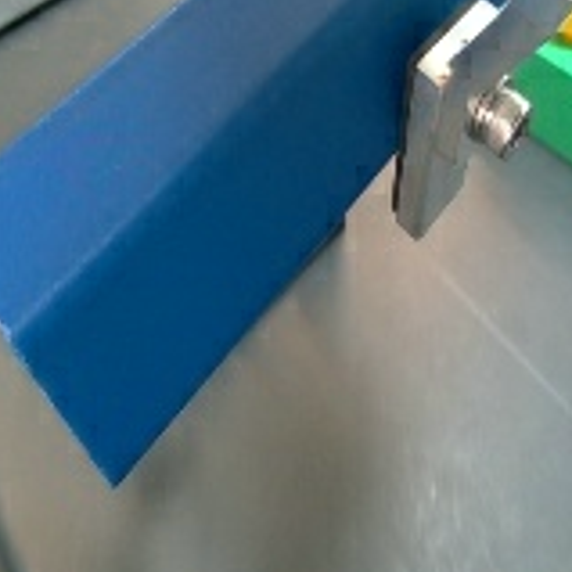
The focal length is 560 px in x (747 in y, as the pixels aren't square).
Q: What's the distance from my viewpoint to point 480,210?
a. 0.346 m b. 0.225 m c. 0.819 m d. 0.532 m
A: a. 0.346 m
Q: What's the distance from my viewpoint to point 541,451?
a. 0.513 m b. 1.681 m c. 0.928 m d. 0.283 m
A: d. 0.283 m
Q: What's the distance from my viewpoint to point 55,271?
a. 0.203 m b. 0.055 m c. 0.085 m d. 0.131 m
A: c. 0.085 m
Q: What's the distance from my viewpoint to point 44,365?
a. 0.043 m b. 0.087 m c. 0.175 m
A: b. 0.087 m
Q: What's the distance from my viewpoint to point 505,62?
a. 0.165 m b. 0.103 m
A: b. 0.103 m
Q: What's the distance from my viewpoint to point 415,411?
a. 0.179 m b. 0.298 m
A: b. 0.298 m
